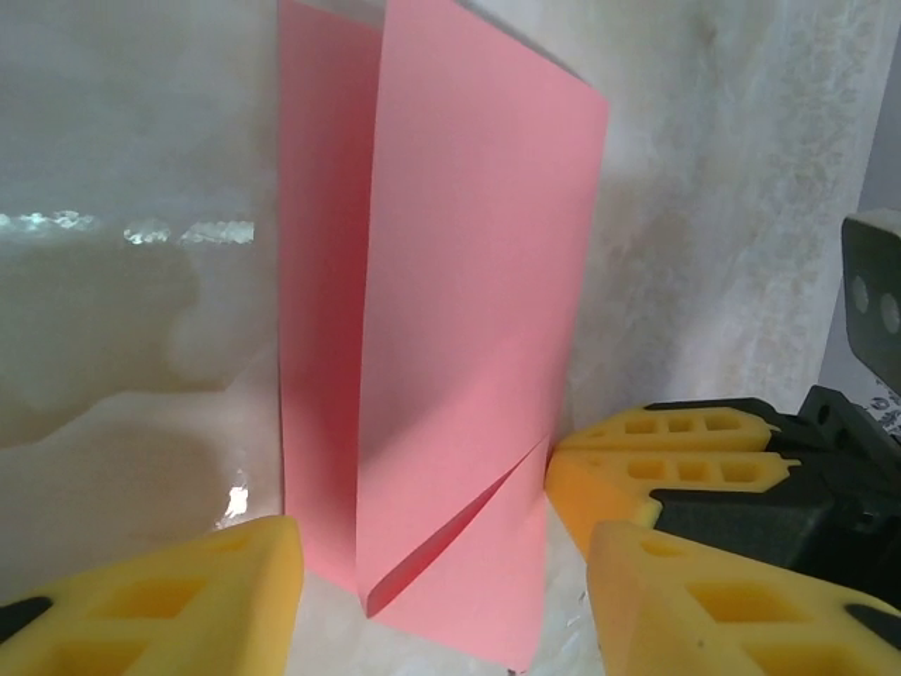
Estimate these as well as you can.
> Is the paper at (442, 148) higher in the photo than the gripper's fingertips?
Yes.
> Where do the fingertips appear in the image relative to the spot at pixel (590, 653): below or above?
In the image, the fingertips are above the spot at pixel (590, 653).
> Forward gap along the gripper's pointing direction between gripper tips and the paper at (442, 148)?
Around 5.1 centimetres forward.
